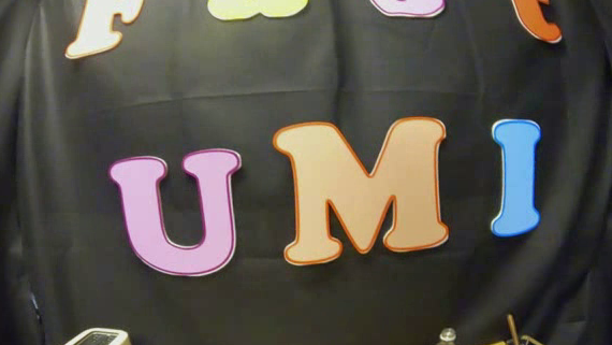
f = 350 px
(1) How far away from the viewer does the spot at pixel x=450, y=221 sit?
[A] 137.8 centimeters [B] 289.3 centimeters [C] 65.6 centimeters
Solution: [C]
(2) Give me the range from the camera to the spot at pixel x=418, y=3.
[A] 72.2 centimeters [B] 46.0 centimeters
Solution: [A]
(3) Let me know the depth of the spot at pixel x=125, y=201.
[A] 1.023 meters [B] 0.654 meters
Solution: [B]
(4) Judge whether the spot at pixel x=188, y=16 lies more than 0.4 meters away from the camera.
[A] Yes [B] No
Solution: [A]
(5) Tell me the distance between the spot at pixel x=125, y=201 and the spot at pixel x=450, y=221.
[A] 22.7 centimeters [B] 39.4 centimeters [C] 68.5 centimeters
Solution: [C]
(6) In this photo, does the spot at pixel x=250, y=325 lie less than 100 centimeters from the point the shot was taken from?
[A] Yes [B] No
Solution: [A]
